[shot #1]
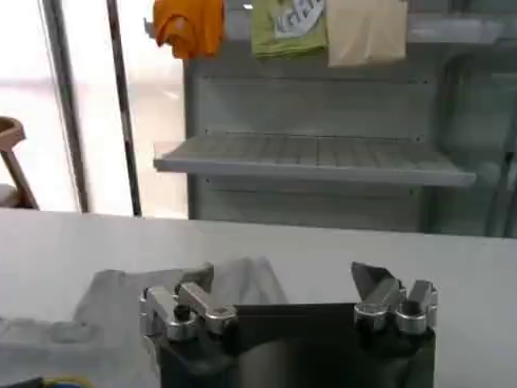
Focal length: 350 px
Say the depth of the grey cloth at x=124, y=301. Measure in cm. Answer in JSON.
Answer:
{"result_cm": 31}
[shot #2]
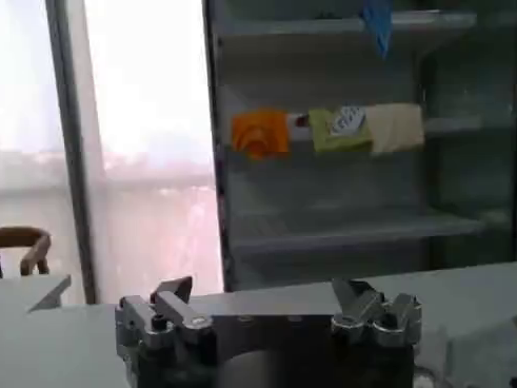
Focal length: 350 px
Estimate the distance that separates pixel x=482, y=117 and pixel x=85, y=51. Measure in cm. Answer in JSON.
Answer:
{"result_cm": 167}
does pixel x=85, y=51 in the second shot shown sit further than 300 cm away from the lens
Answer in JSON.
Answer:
{"result": false}
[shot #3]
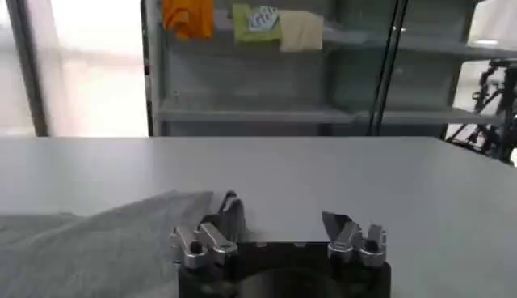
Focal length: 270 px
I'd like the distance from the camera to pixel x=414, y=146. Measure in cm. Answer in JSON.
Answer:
{"result_cm": 66}
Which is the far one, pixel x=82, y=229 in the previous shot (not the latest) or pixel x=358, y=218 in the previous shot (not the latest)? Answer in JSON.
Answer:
{"result": "pixel x=82, y=229 in the previous shot (not the latest)"}
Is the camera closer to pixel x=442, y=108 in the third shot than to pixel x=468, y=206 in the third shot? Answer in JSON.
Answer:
{"result": false}
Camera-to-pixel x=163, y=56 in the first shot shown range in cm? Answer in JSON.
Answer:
{"result_cm": 151}
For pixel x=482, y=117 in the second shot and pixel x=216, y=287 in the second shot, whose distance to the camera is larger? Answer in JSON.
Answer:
{"result": "pixel x=216, y=287 in the second shot"}
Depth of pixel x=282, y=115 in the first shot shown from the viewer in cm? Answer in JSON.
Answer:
{"result_cm": 130}
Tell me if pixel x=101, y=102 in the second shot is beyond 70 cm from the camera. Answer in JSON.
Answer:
{"result": true}
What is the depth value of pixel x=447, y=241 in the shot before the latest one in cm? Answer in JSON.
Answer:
{"result_cm": 150}
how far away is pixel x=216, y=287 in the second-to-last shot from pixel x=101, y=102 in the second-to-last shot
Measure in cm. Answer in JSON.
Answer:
{"result_cm": 106}
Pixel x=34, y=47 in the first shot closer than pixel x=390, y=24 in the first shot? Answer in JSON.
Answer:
{"result": false}
